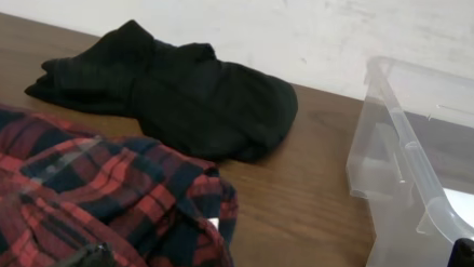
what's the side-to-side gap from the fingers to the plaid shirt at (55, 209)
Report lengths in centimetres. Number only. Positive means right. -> -13.2
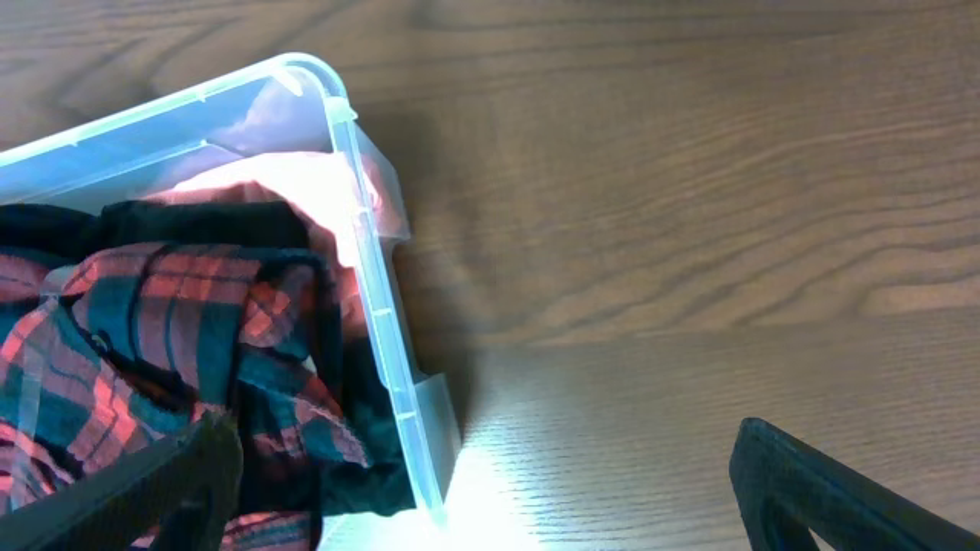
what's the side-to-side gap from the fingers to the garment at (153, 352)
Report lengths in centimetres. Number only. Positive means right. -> -15.8
